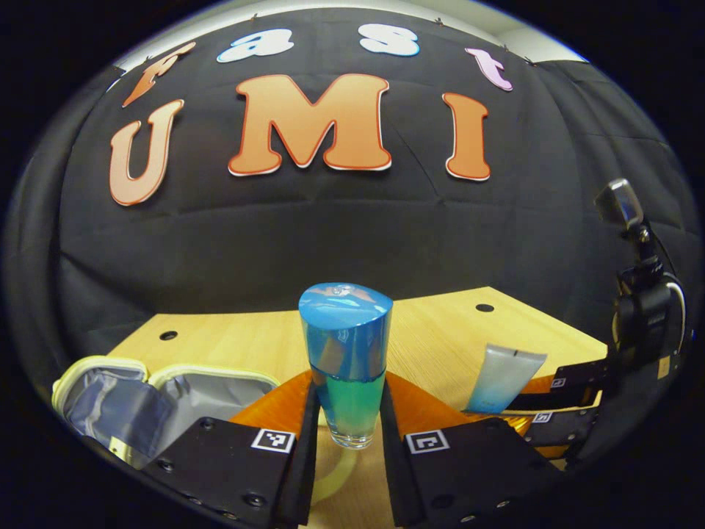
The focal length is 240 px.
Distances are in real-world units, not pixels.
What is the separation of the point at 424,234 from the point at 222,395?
63.1 cm

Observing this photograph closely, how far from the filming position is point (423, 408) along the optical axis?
0.09 metres

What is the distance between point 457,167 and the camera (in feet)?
1.85

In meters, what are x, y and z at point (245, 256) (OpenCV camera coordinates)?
(-0.275, -0.026, 0.561)

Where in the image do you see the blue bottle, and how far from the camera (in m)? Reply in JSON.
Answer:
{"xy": [346, 360], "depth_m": 0.089}

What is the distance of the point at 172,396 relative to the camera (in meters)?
0.24

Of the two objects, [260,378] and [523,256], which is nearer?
[260,378]

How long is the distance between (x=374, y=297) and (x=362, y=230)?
50.8 cm

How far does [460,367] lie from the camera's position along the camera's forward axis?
373 mm

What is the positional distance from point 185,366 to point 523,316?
80.6 centimetres

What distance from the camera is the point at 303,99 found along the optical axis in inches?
16.87

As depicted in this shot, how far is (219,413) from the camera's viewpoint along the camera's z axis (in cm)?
25.1

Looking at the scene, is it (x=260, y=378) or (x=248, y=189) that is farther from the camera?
(x=248, y=189)

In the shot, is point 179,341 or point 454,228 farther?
point 454,228

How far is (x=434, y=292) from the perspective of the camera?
28.12 inches

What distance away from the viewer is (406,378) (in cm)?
36.2

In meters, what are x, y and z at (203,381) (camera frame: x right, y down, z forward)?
(-0.240, 0.212, 0.277)

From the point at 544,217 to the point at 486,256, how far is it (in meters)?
0.36
